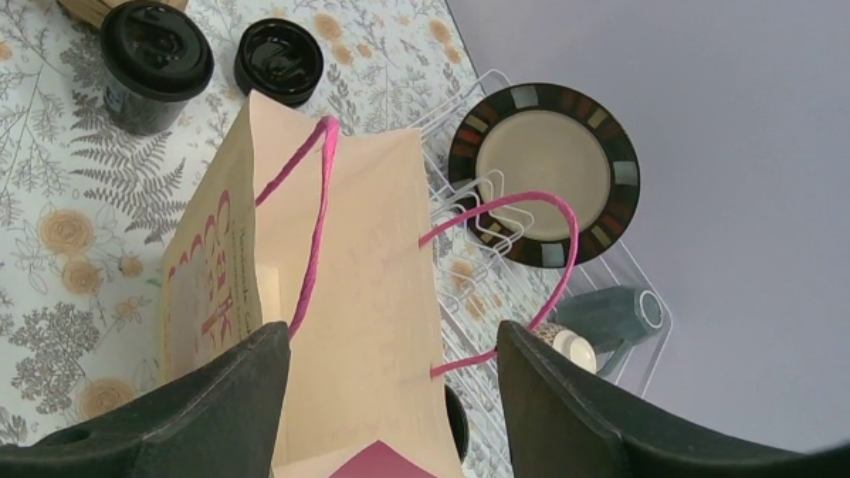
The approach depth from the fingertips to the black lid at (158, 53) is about 330 mm.
